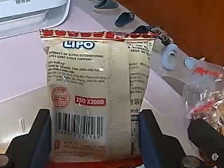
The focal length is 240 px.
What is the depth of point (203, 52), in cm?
174.7
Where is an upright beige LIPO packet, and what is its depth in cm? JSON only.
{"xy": [97, 88], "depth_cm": 11.9}
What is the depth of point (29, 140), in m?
0.094
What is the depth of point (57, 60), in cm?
12.0
